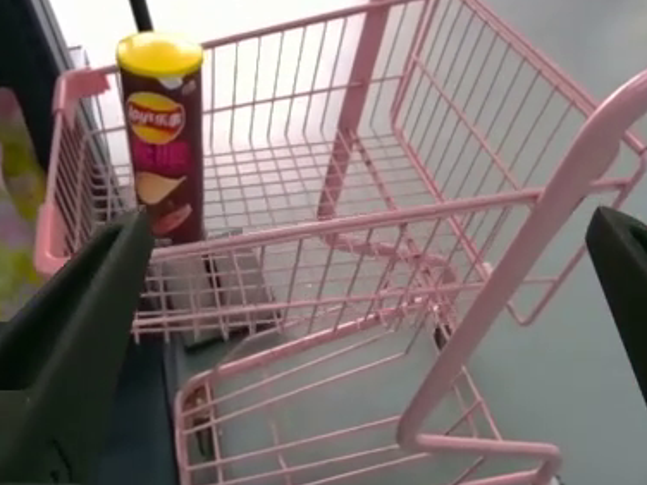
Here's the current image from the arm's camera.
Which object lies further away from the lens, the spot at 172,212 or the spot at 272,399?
The spot at 272,399
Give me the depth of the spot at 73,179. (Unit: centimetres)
53.4 centimeters
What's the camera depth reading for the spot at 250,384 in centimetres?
109.6 centimeters
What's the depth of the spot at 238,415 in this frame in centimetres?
102.7 centimeters
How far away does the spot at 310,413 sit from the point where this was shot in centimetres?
106.9 centimeters
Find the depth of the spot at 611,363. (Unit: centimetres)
122.8 centimeters
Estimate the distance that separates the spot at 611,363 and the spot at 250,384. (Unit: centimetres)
78.7 centimeters
